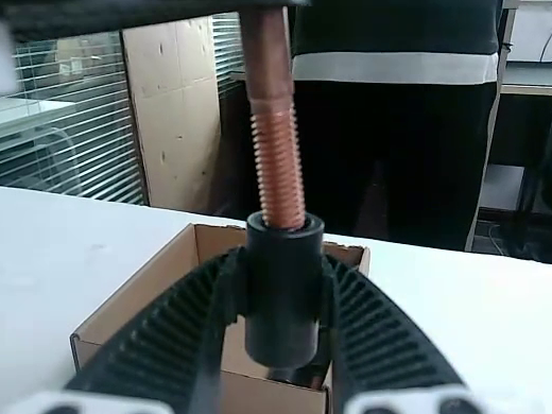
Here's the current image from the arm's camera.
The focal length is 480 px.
The black sleeve at x=285, y=290 further away than the surface at x=92, y=273? Answer yes or no.
no

The surface at x=325, y=47 further away than the surface at x=536, y=243? Answer yes or no.
no

The surface at x=448, y=105 further away than the surface at x=241, y=401? Answer yes or no.
yes

The surface at x=408, y=361 further away than the surface at x=202, y=130? Answer yes or no.
no

what's the real distance the black sleeve at x=285, y=290 to the surface at x=448, y=105
78.9 centimeters

